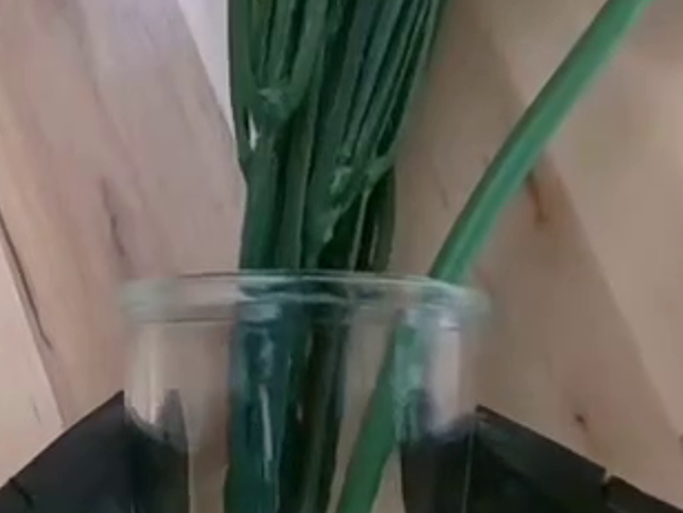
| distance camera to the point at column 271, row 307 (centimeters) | 8.3 |
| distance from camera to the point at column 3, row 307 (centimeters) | 11.6 |
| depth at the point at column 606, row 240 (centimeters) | 11.4 |
